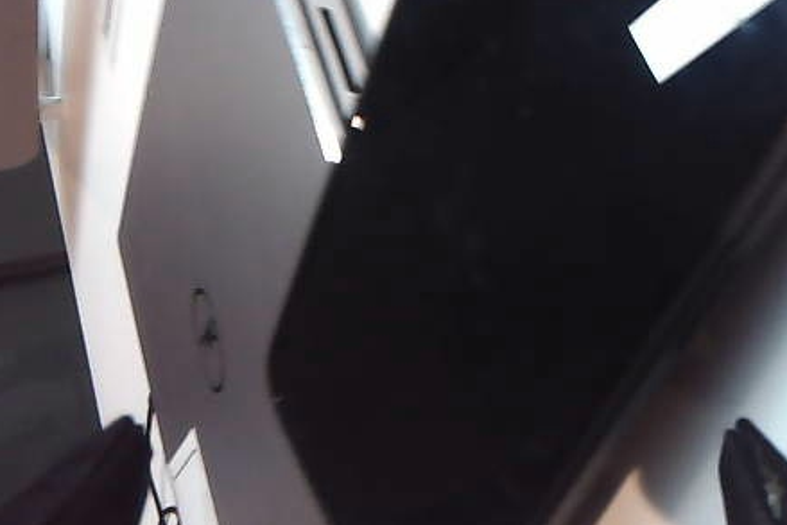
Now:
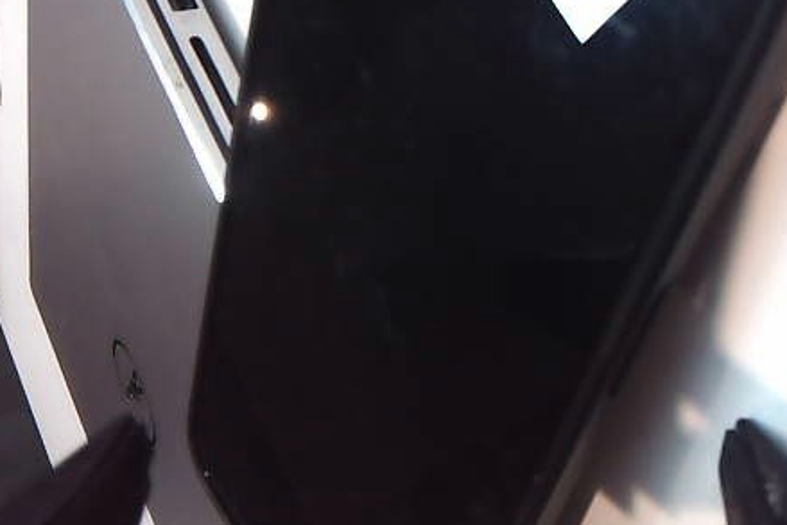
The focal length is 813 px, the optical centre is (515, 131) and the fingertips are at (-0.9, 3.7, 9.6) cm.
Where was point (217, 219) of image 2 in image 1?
[327, 174]
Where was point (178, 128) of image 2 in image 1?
[300, 91]
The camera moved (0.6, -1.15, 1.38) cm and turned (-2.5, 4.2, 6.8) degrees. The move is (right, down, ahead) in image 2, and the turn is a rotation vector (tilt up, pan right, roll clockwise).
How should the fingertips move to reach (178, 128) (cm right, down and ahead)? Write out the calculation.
Match in image 1: (300, 91)
Lens distortion: small
With the camera's turn undone = (300, 91) rotated by (2.5, -4.2, -6.8) degrees = (229, 84)
Shift in x = 229 - 178 = 51 px
Pixels from centre = 229 - 515 = -286 px
Depth = (focal length * move right - pixels from centre * move ahead) / shift = (813 * 0.6 - (-286) * 1.38) / 51 = (487.8 - (-394.68)) / 51 = 882.48 / 51 = 17.3 cm
Right of the camera = (x - centre x) * depth / focal length = (178 - 515) * 17.3 / 813 = -7.2 cm
Down from the camera = (y - centre y) * depth / focal length = (128 - 131) * 17.3 / 813 = -0.1 cm
From the fingertips = (right, down, depth) - fingertips = (-7.2, -0.1, 17.3) - (-0.9, 3.7, 9.6) = (-6.3, -3.8, 7.7) cm
Between the fingers? no
